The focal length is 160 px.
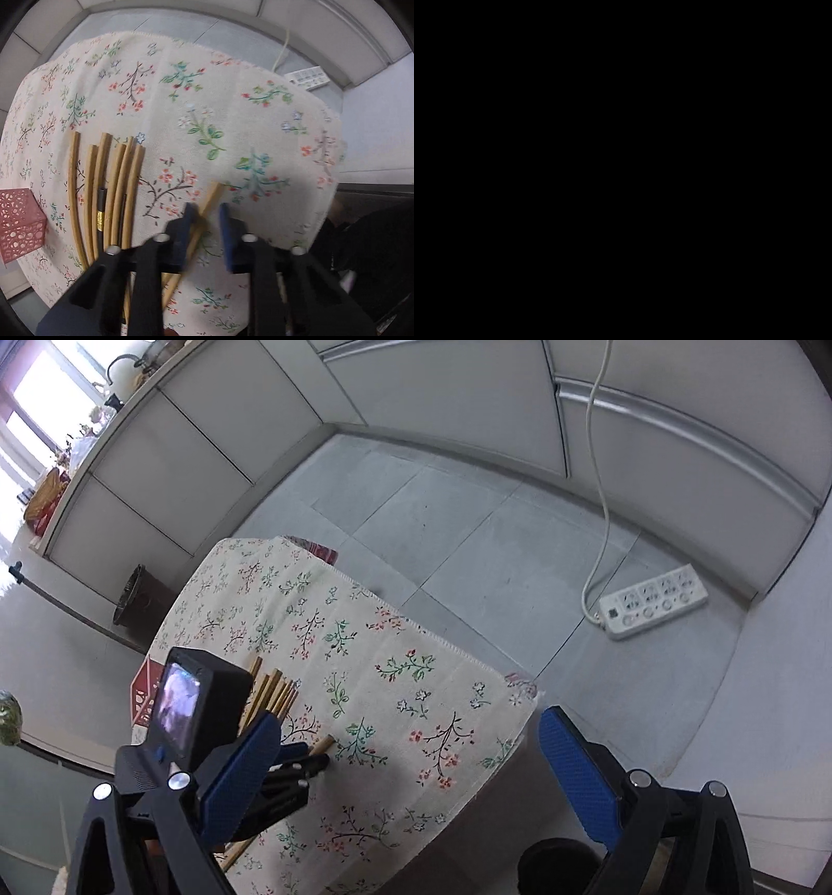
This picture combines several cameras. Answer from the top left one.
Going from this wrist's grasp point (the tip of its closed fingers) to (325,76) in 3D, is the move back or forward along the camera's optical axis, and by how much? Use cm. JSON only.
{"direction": "forward", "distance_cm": 25.4}

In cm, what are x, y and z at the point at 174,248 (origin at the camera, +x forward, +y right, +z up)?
(7.4, -1.7, -4.1)

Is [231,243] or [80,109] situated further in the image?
[80,109]

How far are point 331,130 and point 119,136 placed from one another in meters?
0.22

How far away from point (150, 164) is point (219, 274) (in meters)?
0.12

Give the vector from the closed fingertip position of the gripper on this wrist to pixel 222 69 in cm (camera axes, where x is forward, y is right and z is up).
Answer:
(0.1, 1.5, 13.1)

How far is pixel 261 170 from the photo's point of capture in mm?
128

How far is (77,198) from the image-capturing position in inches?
4.98

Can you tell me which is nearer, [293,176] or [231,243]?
[231,243]

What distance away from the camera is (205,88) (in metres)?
0.13

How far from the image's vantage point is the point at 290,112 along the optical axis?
130 mm

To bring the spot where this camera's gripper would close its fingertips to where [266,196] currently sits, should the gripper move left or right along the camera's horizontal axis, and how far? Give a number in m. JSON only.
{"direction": "right", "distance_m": 0.050}

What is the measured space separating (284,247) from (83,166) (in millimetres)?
215

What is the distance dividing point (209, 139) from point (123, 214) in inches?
3.98

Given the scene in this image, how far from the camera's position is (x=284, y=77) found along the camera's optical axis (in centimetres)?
38.3

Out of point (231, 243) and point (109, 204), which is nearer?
point (231, 243)

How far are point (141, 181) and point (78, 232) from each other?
0.345 feet

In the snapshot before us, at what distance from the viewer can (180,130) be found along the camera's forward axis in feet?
0.42

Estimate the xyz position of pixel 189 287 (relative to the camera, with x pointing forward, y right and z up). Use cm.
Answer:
(12.3, -1.7, -11.4)

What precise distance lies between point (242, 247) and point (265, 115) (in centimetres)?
10.9

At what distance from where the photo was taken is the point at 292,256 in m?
0.06

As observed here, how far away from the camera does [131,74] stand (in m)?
0.13

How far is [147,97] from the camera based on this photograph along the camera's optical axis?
0.427ft

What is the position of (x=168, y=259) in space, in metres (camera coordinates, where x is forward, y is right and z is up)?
(0.067, -0.019, -0.044)

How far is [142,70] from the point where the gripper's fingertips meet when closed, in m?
0.15
